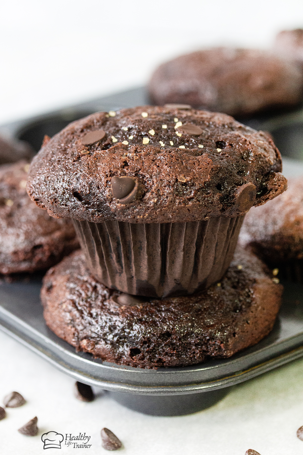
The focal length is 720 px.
**Question:** What is the true 3D distance from the chocolate chip at pixel 245,197 to the brown paper muffin liner at pixel 159,254? I need it in inches. Answer in JSON.
**Answer:** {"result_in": 1.5}

**Question:** What is the true 3D distance from the spot at pixel 264,193 to the spot at pixel 27,288? I need it in inches. Answer in JSON.
**Answer:** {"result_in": 4.9}

**Question:** What is the true 3D distance from the spot at pixel 204,330 to the spot at pixel 152,167? I need it in inches. Answer in JSON.
**Answer:** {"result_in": 2.5}

